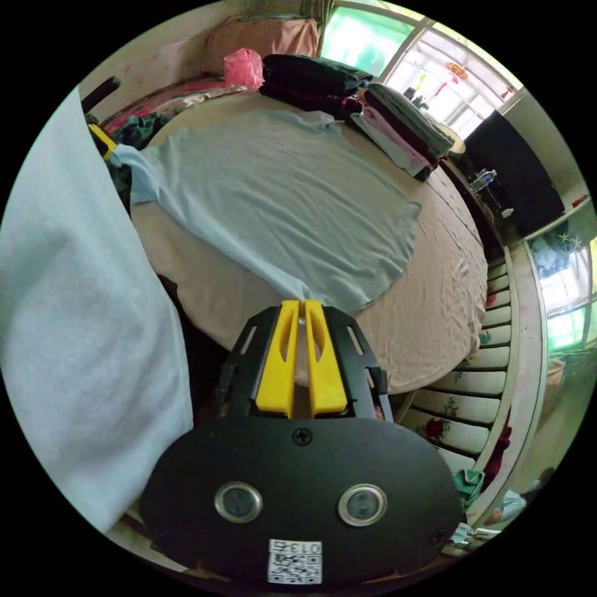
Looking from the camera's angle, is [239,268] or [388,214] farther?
[388,214]

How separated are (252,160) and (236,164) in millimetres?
33

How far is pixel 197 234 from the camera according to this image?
8.30 inches

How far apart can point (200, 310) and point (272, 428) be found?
19.1 centimetres

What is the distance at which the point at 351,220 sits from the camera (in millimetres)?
277

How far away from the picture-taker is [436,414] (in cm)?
56.2

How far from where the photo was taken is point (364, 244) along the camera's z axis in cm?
27.2

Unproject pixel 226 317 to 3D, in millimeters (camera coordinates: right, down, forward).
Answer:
(-89, 19, 201)

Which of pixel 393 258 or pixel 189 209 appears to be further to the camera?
pixel 393 258

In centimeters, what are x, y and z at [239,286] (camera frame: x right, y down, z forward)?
(-7.6, -2.0, 21.1)

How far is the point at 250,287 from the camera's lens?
0.704 feet

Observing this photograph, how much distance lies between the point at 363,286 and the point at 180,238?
0.922 ft

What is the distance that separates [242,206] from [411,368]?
38.4cm

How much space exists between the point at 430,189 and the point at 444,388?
88.4cm

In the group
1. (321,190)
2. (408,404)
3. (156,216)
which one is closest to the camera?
(156,216)

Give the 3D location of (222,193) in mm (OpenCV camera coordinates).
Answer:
(-123, -174, 231)

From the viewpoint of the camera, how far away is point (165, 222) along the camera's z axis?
205 millimetres

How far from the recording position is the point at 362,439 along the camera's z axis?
4.1cm

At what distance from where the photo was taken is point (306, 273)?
23.5cm

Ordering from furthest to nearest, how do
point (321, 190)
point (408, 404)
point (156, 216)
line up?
point (408, 404)
point (321, 190)
point (156, 216)

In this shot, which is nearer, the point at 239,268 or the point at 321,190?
the point at 239,268

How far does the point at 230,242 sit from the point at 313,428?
0.230 metres

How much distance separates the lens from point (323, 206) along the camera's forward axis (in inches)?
10.61
